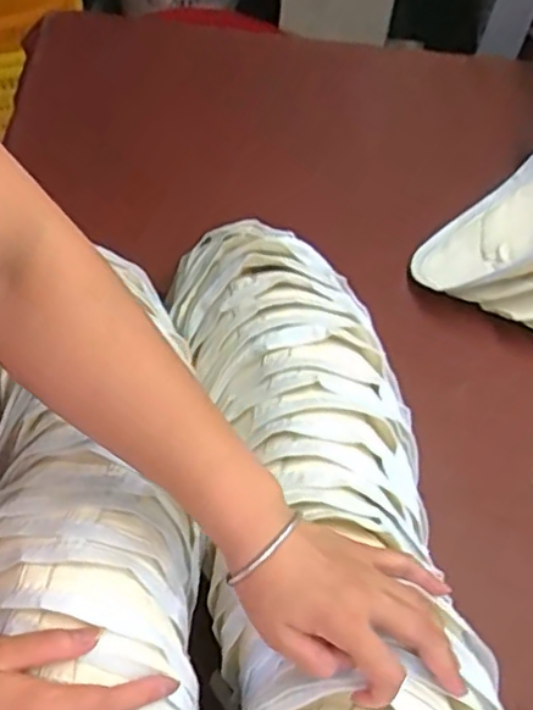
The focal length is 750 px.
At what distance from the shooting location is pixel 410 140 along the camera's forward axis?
1.240 meters

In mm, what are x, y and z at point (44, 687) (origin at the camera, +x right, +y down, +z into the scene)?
(-136, 204, 420)

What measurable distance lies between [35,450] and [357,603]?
26.1 cm

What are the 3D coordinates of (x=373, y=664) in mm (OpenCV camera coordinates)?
(65, 188, 435)

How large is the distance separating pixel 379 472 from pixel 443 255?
1.423ft

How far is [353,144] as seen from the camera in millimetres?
1265

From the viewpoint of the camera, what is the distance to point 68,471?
52.6cm

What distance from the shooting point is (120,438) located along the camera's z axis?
0.456m

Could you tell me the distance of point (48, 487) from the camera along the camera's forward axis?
516 millimetres

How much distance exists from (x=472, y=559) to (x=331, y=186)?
2.418 feet

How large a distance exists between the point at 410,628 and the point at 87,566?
21.3 centimetres

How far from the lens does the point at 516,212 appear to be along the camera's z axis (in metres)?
0.931

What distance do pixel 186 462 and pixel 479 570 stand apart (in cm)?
37.4

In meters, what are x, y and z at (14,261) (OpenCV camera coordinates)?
(-0.136, -0.046, 0.409)

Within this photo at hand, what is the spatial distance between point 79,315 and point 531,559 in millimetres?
491

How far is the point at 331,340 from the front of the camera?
646 millimetres

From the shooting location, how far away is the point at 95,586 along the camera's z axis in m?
0.469

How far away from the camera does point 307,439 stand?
57.2 cm
